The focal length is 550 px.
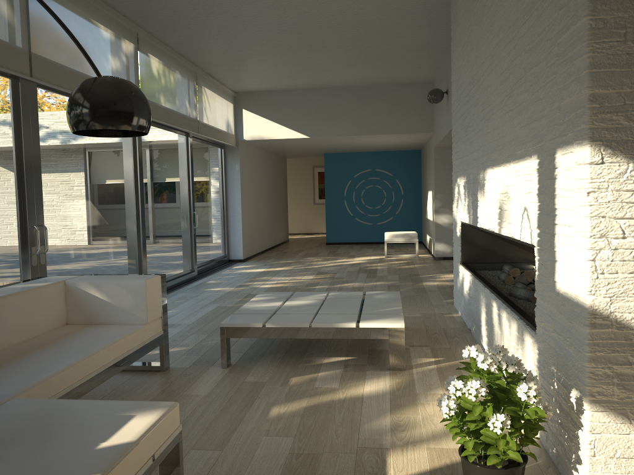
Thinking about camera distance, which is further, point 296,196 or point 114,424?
point 296,196

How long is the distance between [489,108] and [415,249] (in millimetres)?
7165

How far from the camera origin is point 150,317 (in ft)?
11.2

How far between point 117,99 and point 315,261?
8011 mm

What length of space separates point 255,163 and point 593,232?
31.3 ft

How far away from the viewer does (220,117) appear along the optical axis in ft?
29.3

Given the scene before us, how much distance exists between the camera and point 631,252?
1.85m

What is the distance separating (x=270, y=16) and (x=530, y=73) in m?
3.89

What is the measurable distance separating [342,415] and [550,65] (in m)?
1.92

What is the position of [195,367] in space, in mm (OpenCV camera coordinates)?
(-818, 929, 3711)

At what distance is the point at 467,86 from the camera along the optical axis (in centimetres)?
448

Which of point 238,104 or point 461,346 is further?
point 238,104

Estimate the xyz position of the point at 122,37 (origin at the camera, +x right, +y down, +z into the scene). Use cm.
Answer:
(-200, -198, 563)

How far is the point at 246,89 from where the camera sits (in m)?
9.60

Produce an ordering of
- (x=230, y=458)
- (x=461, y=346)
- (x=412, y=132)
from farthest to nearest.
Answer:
(x=412, y=132)
(x=461, y=346)
(x=230, y=458)

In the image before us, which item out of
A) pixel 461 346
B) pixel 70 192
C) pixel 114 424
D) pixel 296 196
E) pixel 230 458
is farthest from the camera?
pixel 296 196

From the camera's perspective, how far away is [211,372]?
3.60 metres

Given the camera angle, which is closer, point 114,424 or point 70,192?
point 114,424

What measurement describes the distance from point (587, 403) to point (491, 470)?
0.40 m

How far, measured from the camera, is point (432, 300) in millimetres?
5891

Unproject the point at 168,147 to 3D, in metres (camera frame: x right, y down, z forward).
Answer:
(-1.94, -1.09, 7.19)

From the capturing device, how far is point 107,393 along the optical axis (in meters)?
3.26

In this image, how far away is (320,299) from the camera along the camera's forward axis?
4434mm
